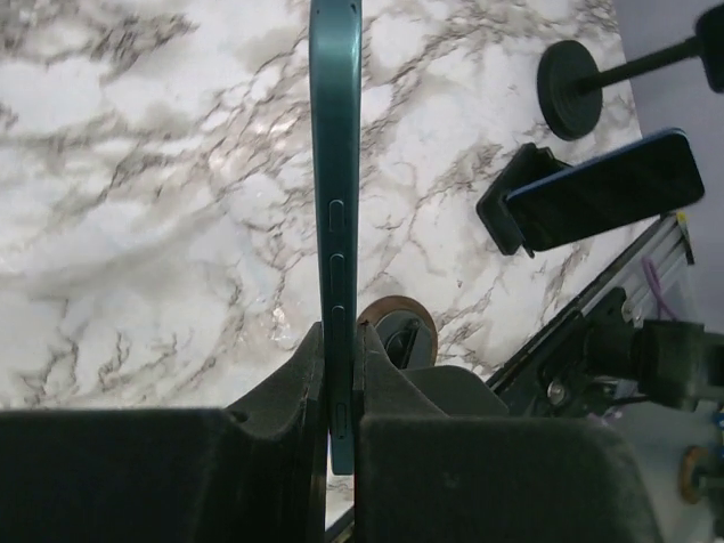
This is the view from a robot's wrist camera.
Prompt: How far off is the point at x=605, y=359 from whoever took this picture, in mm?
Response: 510mm

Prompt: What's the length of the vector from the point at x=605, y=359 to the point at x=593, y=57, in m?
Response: 0.374m

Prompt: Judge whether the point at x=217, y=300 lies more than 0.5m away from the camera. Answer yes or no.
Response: no

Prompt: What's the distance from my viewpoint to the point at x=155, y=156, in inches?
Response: 11.2in

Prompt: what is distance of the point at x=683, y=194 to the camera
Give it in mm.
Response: 358mm

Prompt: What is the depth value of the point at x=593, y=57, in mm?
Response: 558mm

